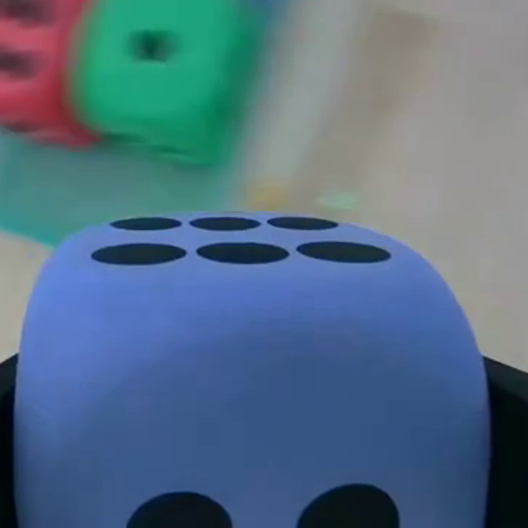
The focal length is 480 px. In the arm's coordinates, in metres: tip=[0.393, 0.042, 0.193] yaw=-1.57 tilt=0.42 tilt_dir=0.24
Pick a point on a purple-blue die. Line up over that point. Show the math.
Purple-blue die: pixel (253, 379)
Spot straight below the gripper: (244, 351)
Error right in the picture ≈ 0.002 m
Error up in the picture ≈ 0.002 m
Picture right, in the arm's axes = (cos(yaw), sin(yaw)) = (cos(-1.57), sin(-1.57)) = (0.001, -1.000)
Picture up, in the arm's axes = (-sin(yaw), cos(yaw)) = (1.000, 0.001)
Move = error right × picture right + error up × picture up = 0.002 × (0.001, -1.000) + 0.002 × (1.000, 0.001) = (0.002, -0.002) m
Goal = tip + move = (0.393, 0.042) + (0.002, -0.002) = (0.395, 0.040) m
Length of the move = √(0.002² + (-0.002)²) = 0.003 m
Lined up before moving (within 0.02 m)? 0.003 < 0.02, so yes
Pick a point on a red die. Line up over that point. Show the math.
Red die: pixel (6, 37)
Spot straight below the gripper: (244, 351)
Error right in the picture ≈ -0.123 m
Error up in the picture ≈ 0.147 m
Picture right, in the arm's axes = (cos(yaw), sin(yaw)) = (cos(-1.57), sin(-1.57)) = (0.001, -1.000)
Picture up, in the arm's axes = (-sin(yaw), cos(yaw)) = (1.000, 0.001)
Move = error right × picture right + error up × picture up = -0.123 × (0.001, -1.000) + 0.147 × (1.000, 0.001) = (0.147, 0.123) m
Goal = tip + move = (0.393, 0.042) + (0.147, 0.123) = (0.540, 0.165) m
Length of the move = √(0.147² + 0.123²) = 0.192 m
Lined up before moving (within 0.02 m)? 0.192 ≥ 0.02, so no
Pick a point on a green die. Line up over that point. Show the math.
Green die: pixel (165, 50)
Spot straight below the gripper: (244, 351)
Error right in the picture ≈ -0.041 m
Error up in the picture ≈ 0.134 m
Picture right, in the arm's axes = (cos(yaw), sin(yaw)) = (cos(-1.57), sin(-1.57)) = (0.001, -1.000)
Picture up, in the arm's axes = (-sin(yaw), cos(yaw)) = (1.000, 0.001)
Move = error right × picture right + error up × picture up = -0.041 × (0.001, -1.000) + 0.134 × (1.000, 0.001) = (0.134, 0.041) m
Goal = tip + move = (0.393, 0.042) + (0.134, 0.041) = (0.527, 0.083) m
Length of the move = √(0.134² + 0.041²) = 0.140 m
Lined up before moving (within 0.02 m)? 0.140 ≥ 0.02, so no
